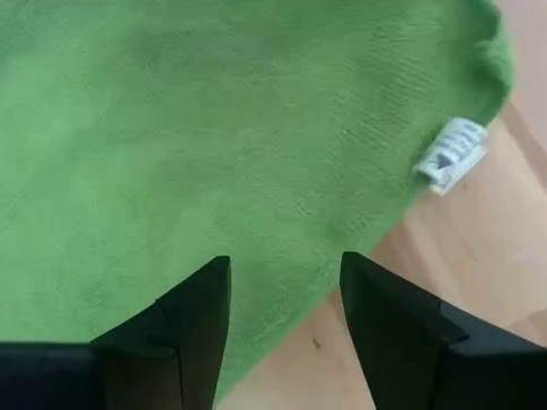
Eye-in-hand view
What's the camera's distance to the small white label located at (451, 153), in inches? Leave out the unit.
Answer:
4.9
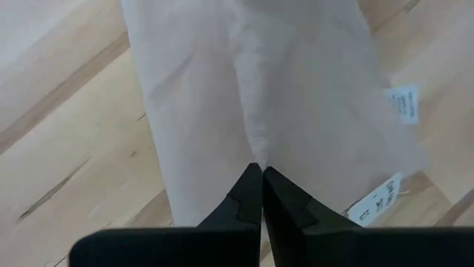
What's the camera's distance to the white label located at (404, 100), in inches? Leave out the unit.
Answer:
6.3
